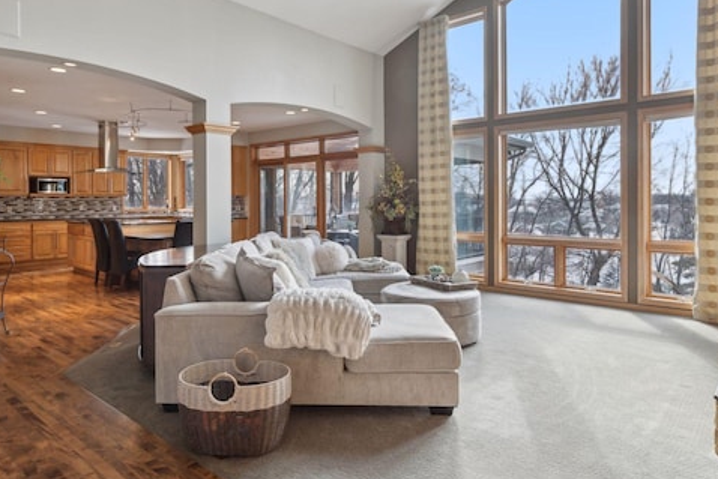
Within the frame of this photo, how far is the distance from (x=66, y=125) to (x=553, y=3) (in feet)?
26.6

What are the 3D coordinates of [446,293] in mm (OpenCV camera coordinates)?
(692, 421, 4152)

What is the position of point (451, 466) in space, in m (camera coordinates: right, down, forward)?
(0.40, 0.97, 2.31)

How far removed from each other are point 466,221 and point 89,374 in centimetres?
470

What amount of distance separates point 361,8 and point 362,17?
0.62ft

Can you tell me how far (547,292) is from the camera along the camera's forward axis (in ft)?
19.6

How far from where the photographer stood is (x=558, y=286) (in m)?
6.01

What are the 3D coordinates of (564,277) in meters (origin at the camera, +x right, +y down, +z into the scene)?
(2.32, 0.41, 5.98)

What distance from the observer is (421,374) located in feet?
9.15

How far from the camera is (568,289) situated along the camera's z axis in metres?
5.93

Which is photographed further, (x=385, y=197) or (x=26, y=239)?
(x=26, y=239)

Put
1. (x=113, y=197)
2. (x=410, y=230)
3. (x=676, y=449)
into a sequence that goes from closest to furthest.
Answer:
(x=676, y=449)
(x=410, y=230)
(x=113, y=197)

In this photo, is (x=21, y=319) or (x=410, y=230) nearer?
(x=21, y=319)

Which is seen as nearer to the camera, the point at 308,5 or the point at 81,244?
the point at 308,5

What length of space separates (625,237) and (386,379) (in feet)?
12.6

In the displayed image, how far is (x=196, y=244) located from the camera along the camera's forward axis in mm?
4999

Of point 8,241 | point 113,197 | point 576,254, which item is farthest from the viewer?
point 113,197

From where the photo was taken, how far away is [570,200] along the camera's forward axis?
5.91 meters

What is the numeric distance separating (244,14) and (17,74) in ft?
8.96

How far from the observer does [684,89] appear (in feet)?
16.6

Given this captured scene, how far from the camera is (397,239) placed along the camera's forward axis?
22.4ft

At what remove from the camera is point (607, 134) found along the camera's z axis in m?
5.60

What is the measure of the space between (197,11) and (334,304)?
11.5ft
